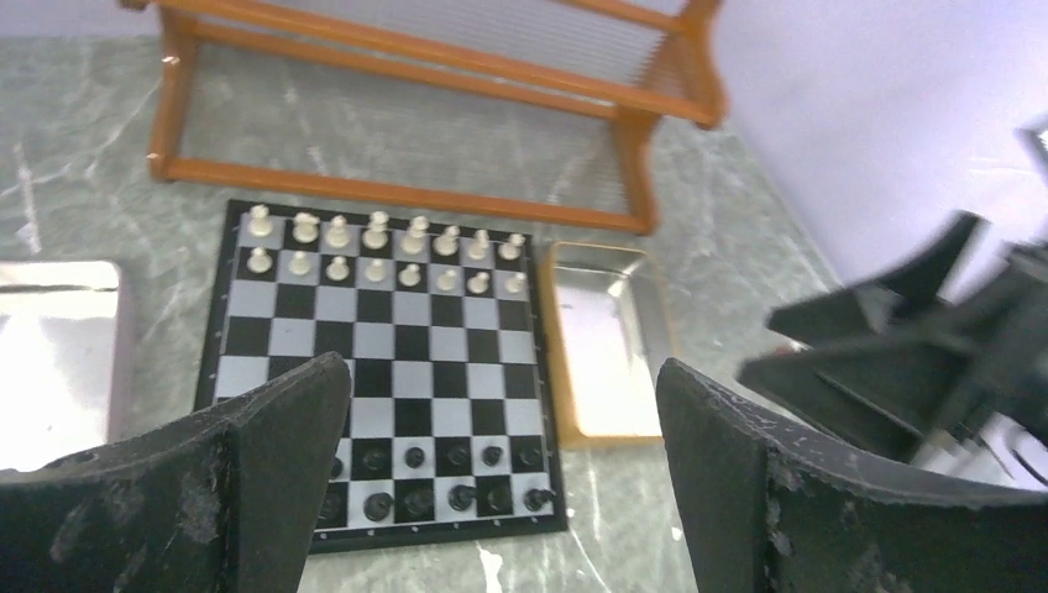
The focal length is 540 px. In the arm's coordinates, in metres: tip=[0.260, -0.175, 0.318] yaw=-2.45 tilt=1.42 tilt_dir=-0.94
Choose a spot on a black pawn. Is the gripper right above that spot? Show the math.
Black pawn: pixel (380, 500)
Going straight down, the gripper lands at: (371, 510)
Error right in the picture ≈ 0.006 m
Error up in the picture ≈ 0.007 m
Picture right, in the arm's axes = (cos(yaw), sin(yaw)) = (cos(-2.45), sin(-2.45)) = (-0.770, -0.638)
Picture up, in the arm's axes = (-sin(yaw), cos(yaw)) = (0.638, -0.770)
Move = error right * picture right + error up * picture up = 0.006 * (-0.770, -0.638) + 0.007 * (0.638, -0.770) = (0.000, -0.009) m
Target = tip + move = (0.260, -0.175) + (0.000, -0.009) = (0.260, -0.184) m
Length of the move = sqrt(0.000^2 + (-0.009)^2) = 0.009 m
Lined up (within 0.02 m)? 0.009 < 0.02, so yes
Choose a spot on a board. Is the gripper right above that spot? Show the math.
Board: pixel (441, 351)
Going straight down, the gripper lands at: (371, 510)
Error right in the picture ≈ 0.042 m
Error up in the picture ≈ 0.132 m
Picture right, in the arm's axes = (cos(yaw), sin(yaw)) = (cos(-2.45), sin(-2.45)) = (-0.770, -0.638)
Picture up, in the arm's axes = (-sin(yaw), cos(yaw)) = (0.638, -0.770)
Move = error right * picture right + error up * picture up = 0.042 * (-0.770, -0.638) + 0.132 * (0.638, -0.770) = (0.052, -0.128) m
Target = tip + move = (0.260, -0.175) + (0.052, -0.128) = (0.312, -0.303) m
Length of the move = sqrt(0.052^2 + (-0.128)^2) = 0.138 m
Lined up (within 0.02 m)? 0.138 >= 0.02, so no
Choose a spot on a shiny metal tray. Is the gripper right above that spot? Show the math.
Shiny metal tray: pixel (609, 334)
Going straight down, the gripper lands at: (371, 510)
Error right in the picture ≈ 0.216 m
Error up in the picture ≈ 0.186 m
Picture right, in the arm's axes = (cos(yaw), sin(yaw)) = (cos(-2.45), sin(-2.45)) = (-0.770, -0.638)
Picture up, in the arm's axes = (-sin(yaw), cos(yaw)) = (0.638, -0.770)
Move = error right * picture right + error up * picture up = 0.216 * (-0.770, -0.638) + 0.186 * (0.638, -0.770) = (-0.048, -0.281) m
Target = tip + move = (0.260, -0.175) + (-0.048, -0.281) = (0.212, -0.456) m
Length of the move = sqrt((-0.048)^2 + (-0.281)^2) = 0.285 m
Lined up (within 0.02 m)? 0.285 >= 0.02, so no
